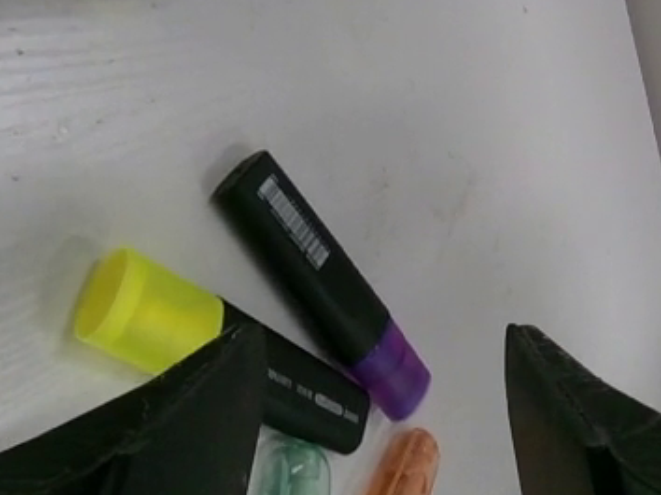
the point at (365, 243) depth	10.8 in
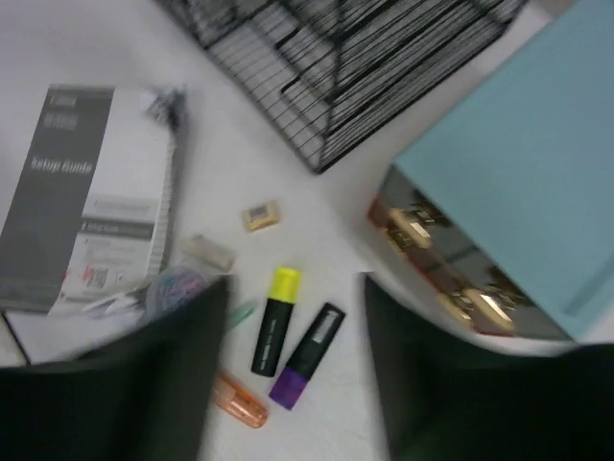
the point at (159, 266) depth	15.3 in
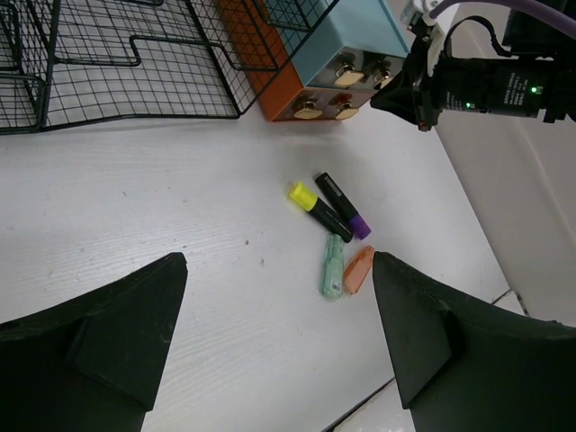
the point at (169, 27) depth	17.0 in
